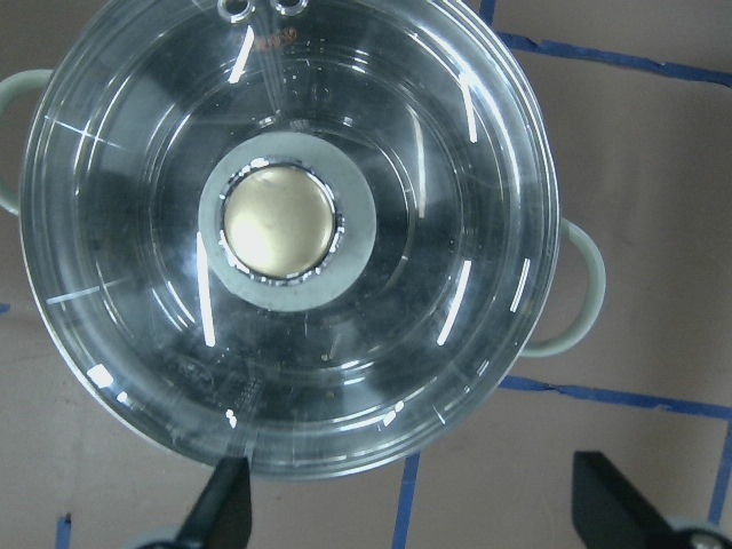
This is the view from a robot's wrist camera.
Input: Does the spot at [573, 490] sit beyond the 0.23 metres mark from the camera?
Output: No.
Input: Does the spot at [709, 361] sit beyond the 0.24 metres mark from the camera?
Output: Yes.
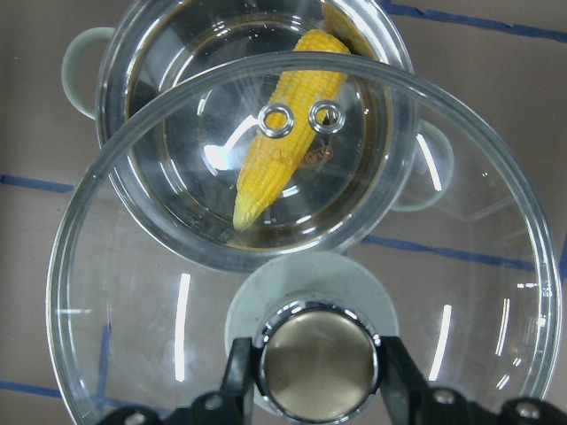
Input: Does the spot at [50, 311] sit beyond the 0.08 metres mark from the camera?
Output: Yes.
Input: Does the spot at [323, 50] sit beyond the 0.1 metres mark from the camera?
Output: Yes.
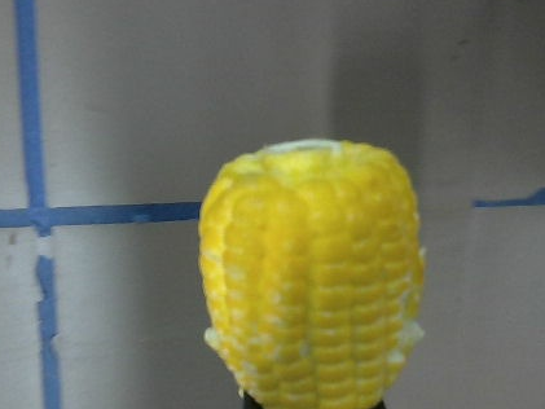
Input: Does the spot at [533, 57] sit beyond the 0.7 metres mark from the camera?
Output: No.
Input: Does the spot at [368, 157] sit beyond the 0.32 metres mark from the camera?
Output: No.
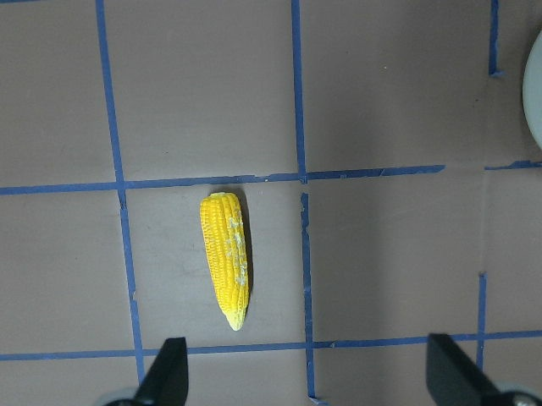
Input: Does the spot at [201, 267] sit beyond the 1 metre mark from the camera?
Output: No.
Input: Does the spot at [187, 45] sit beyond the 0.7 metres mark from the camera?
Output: No.
